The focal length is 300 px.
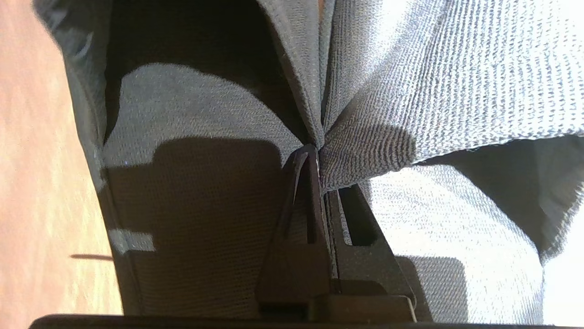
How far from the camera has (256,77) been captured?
159mm

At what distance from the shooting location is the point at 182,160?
0.144m

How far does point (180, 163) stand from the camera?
144 mm
